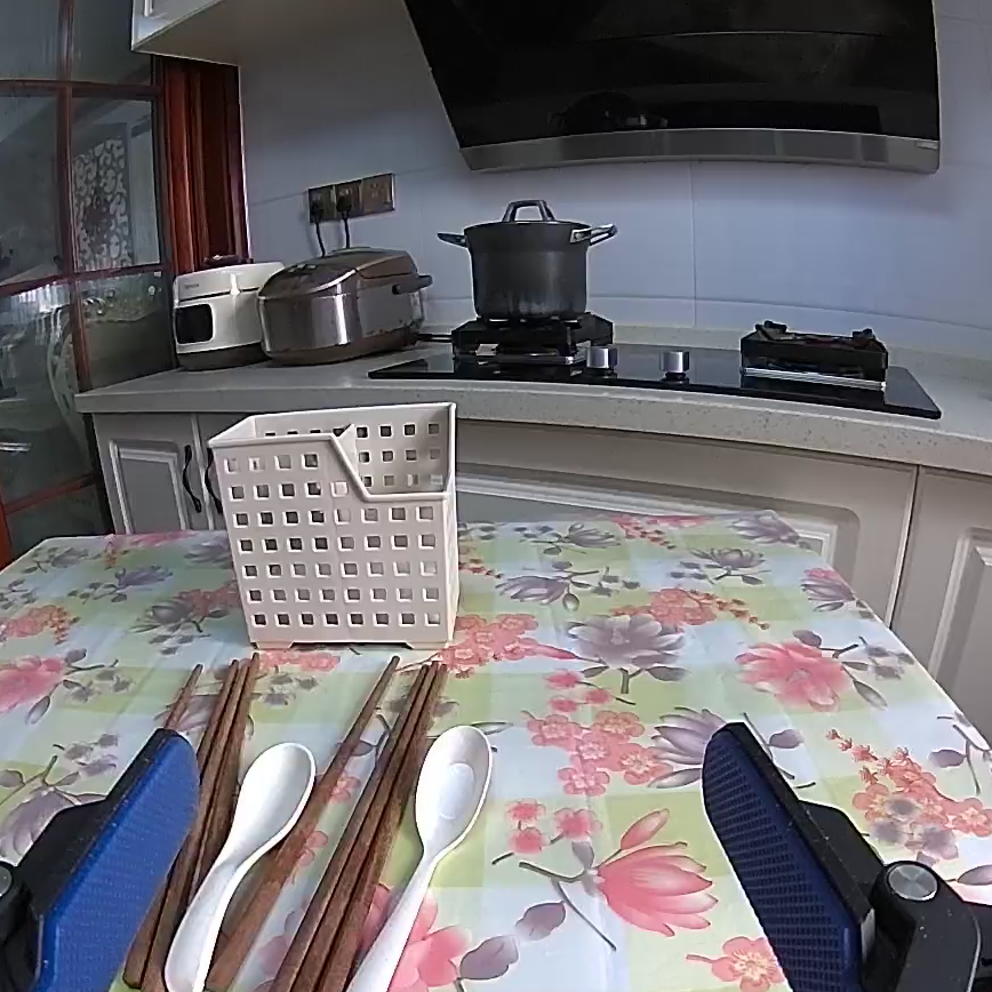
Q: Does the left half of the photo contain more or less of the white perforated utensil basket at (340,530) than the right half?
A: more
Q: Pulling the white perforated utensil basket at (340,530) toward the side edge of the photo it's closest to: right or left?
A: left
